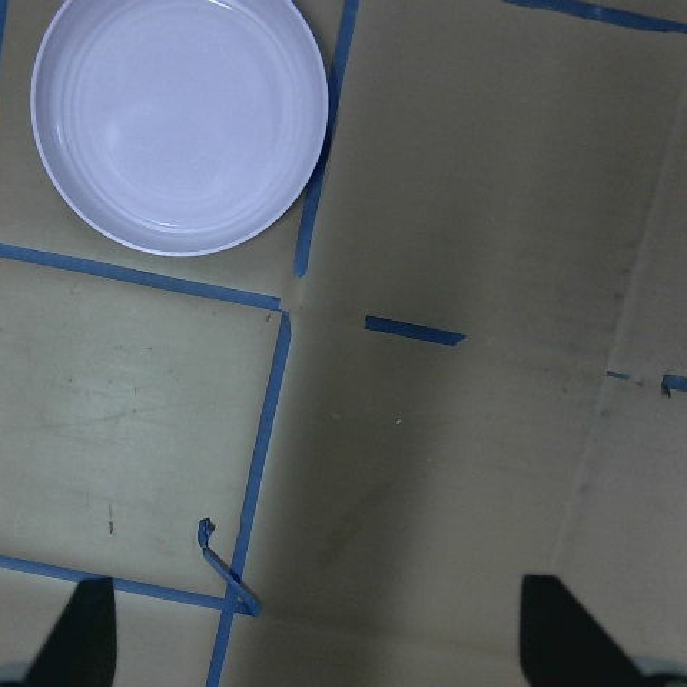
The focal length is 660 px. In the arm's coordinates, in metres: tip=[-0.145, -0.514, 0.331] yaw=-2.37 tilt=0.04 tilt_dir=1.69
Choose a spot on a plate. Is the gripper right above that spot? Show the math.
Plate: at (178, 110)
Going straight down, the gripper lands at: (297, 362)
Offset right in the image ≈ -0.082 m
Offset up in the image ≈ 0.179 m
Image right, in the arm's axes = (cos(yaw), sin(yaw)) = (cos(-2.37), sin(-2.37)) = (-0.717, -0.697)
Image up, in the arm's axes = (-sin(yaw), cos(yaw)) = (0.697, -0.717)
Move = offset right × image right + offset up × image up = -0.082 × (-0.717, -0.697) + 0.179 × (0.697, -0.717) = (0.184, -0.071) m
New position = tip + move = (-0.145, -0.514) + (0.184, -0.071) = (0.039, -0.585) m
Length of the move = √(0.184² + (-0.071)²) = 0.197 m
Lined up (within 0.02 m)? 0.197 ≥ 0.02, so no
